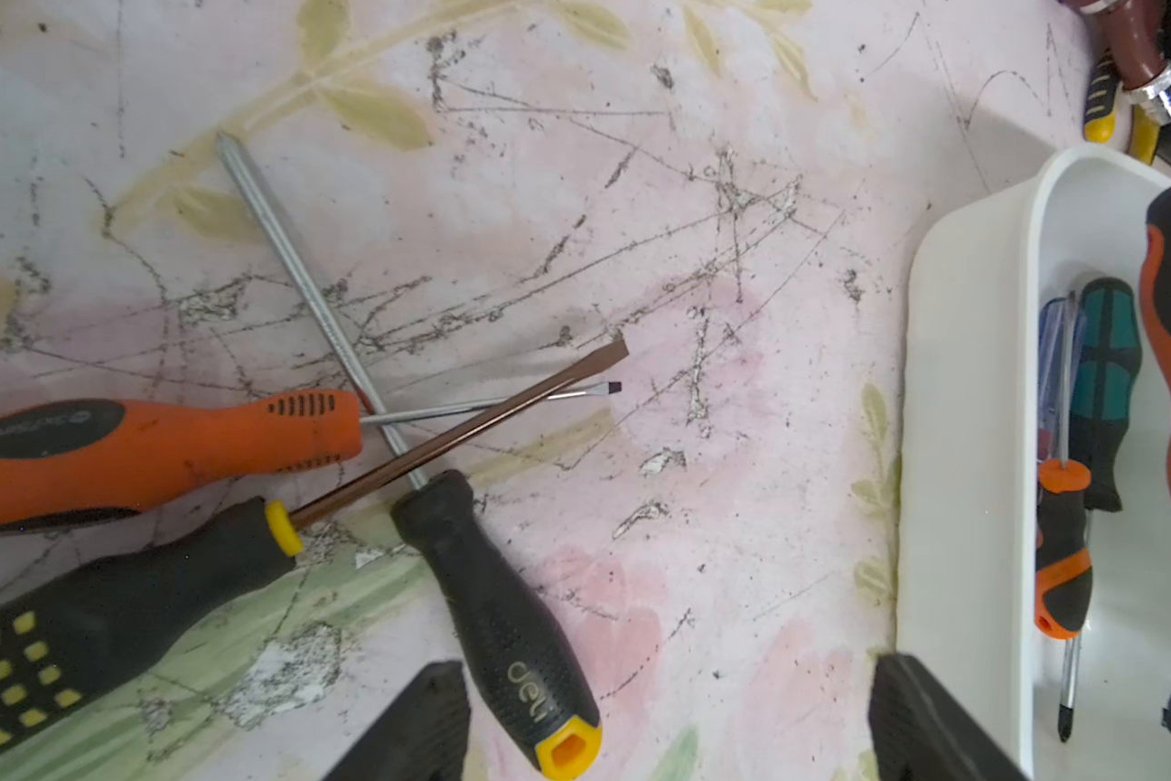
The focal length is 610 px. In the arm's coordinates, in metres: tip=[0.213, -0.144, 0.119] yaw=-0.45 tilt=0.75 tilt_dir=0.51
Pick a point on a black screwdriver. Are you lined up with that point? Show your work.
Black screwdriver: pixel (509, 620)
Going straight down, the gripper lands at: (524, 577)
Gap right in the image ≈ -0.005 m
Gap up in the image ≈ -0.009 m
Image right, in the arm's axes = (cos(yaw), sin(yaw)) = (cos(-0.45), sin(-0.45)) = (0.900, -0.435)
Image up, in the arm's axes = (-sin(yaw), cos(yaw)) = (0.435, 0.900)
Move = gap right · image right + gap up · image up = -0.005 · (0.900, -0.435) + (-0.009) · (0.435, 0.900) = (-0.008, -0.006) m
New position = tip + move = (0.213, -0.144) + (-0.008, -0.006) = (0.205, -0.150) m
Length of the move = √((-0.008)² + (-0.006)²) = 0.010 m
Lined up (within 0.02 m)? 0.010 < 0.02, so yes
